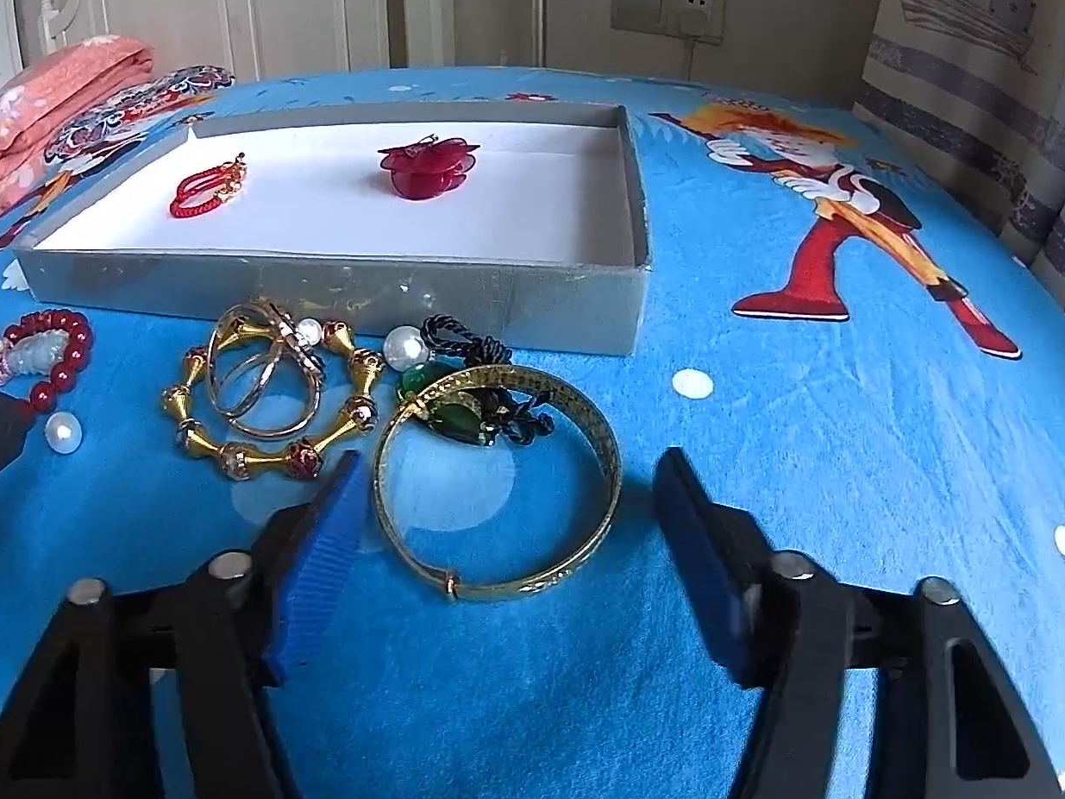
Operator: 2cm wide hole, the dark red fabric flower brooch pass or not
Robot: nope
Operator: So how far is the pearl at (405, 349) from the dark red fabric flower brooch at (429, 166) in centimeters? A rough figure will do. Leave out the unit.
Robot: 11
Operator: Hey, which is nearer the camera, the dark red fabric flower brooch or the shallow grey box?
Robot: shallow grey box
